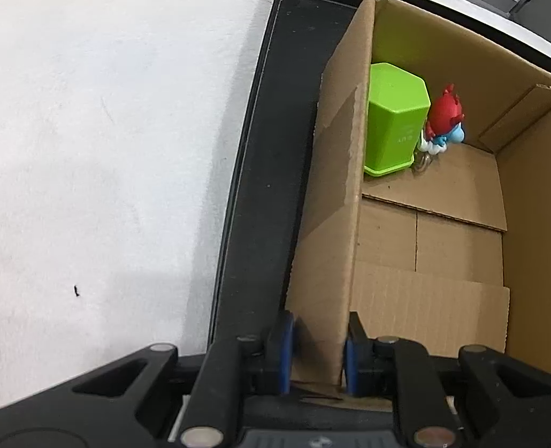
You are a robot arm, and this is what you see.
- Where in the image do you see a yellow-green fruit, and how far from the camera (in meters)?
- Yellow-green fruit not found
- Give a pixel on a green container, and its distance along the optical axis in meters.
- (393, 116), 0.205 metres
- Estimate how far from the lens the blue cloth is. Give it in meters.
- Blue cloth not visible
- what is distance between the spot at (84, 210) and the spot at (537, 229)
Give it in meters.
- Approx. 0.286 metres
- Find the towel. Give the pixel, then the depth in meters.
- No towel in view
- Could you tell me how far apart the spot at (305, 76) and the spot at (100, 359) really are in meters?
- Approx. 0.234 metres
